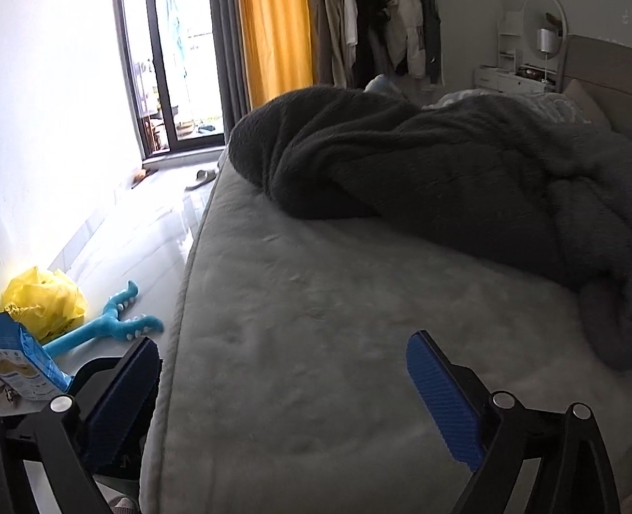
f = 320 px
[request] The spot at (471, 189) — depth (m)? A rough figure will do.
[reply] 0.4m
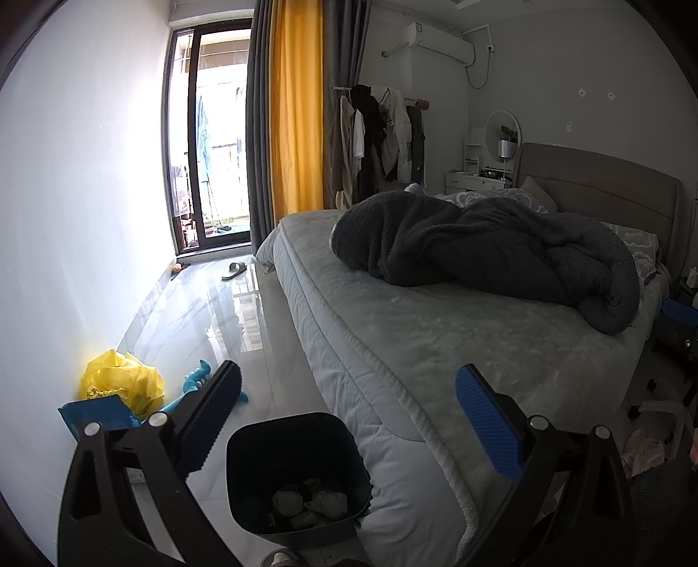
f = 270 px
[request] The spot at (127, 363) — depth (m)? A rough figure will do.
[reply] 0.7m
